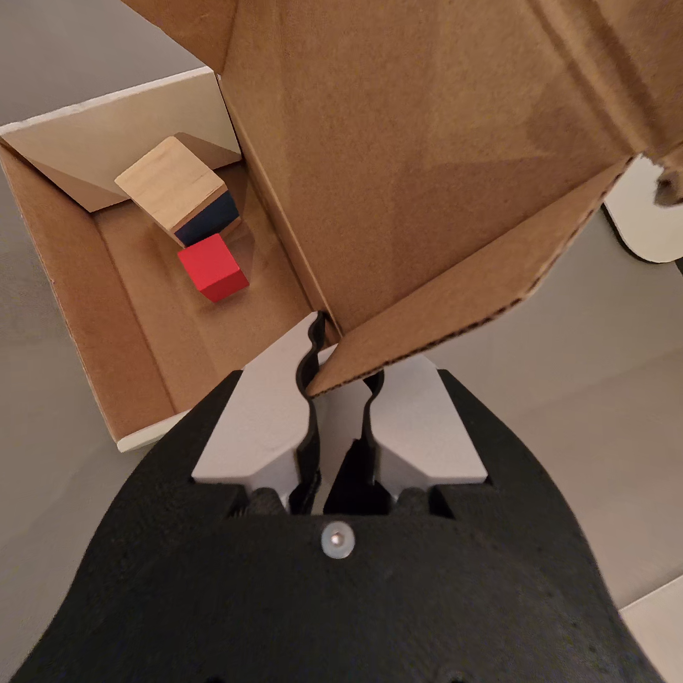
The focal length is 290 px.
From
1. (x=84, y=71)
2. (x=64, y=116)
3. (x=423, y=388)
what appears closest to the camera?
(x=423, y=388)

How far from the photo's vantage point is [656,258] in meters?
0.209

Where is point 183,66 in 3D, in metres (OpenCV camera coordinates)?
(-0.110, -0.192, 0.200)

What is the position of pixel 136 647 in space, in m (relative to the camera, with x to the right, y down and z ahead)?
(-0.027, 0.041, 0.038)

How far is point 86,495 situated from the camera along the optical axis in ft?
0.525

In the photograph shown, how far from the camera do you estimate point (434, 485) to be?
0.205ft

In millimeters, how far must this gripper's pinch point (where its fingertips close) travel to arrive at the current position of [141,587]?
125

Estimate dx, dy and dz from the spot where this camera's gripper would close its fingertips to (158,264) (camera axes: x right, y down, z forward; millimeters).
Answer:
(-115, -34, 27)

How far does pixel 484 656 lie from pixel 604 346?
0.769ft

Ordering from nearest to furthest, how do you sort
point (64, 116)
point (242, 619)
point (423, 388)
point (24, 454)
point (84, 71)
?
point (242, 619) → point (423, 388) → point (64, 116) → point (24, 454) → point (84, 71)

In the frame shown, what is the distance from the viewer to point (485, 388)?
189 mm

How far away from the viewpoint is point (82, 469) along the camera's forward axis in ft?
0.531

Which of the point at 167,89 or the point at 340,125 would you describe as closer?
the point at 340,125

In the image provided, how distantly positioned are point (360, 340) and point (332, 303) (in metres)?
0.041

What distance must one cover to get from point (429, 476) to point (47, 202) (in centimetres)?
20.9

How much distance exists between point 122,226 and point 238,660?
0.221 meters

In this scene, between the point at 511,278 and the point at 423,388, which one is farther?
the point at 423,388

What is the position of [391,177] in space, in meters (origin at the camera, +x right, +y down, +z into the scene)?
(0.016, -0.054, 0.094)

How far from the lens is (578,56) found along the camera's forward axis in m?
0.057

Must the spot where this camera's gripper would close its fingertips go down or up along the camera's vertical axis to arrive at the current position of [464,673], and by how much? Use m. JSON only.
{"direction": "down", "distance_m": 0.058}

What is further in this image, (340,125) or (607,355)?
(607,355)

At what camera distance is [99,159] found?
153 mm

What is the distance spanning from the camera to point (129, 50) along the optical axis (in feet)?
0.650

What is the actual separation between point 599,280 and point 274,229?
23.3 cm

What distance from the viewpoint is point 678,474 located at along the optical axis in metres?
0.192

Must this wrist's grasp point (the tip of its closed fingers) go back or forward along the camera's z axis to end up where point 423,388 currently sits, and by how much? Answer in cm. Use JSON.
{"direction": "back", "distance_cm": 6.5}

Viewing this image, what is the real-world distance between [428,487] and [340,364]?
0.133 feet
